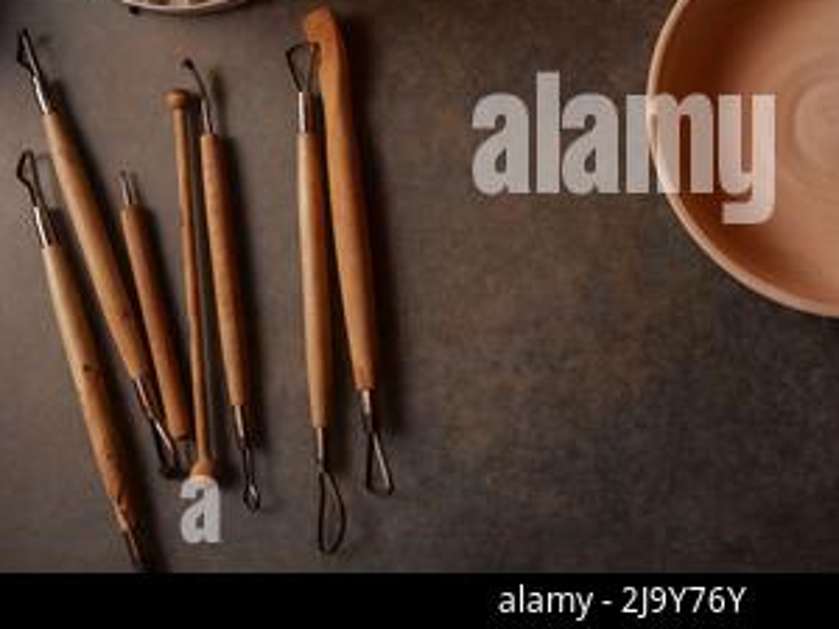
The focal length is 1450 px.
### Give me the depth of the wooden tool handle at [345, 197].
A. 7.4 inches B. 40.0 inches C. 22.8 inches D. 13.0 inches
C

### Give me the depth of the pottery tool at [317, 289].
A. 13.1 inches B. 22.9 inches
B

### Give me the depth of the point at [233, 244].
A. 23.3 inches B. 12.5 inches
A

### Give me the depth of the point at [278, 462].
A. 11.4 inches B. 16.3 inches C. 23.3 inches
C

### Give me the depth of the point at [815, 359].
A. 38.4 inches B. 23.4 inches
B

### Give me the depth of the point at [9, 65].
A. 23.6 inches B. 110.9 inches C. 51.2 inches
A

